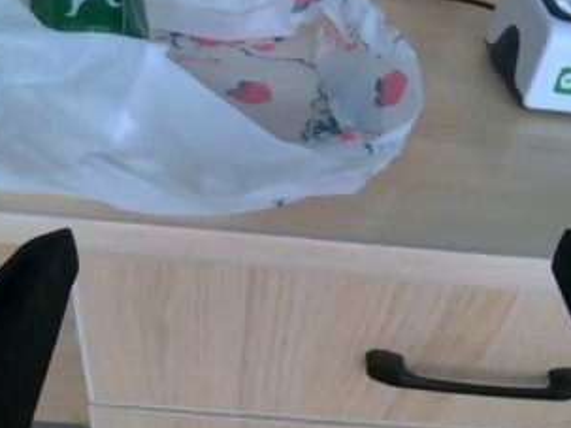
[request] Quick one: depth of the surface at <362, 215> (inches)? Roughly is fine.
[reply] 12 inches.
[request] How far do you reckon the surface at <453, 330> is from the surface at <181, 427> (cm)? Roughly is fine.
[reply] 18 centimeters.
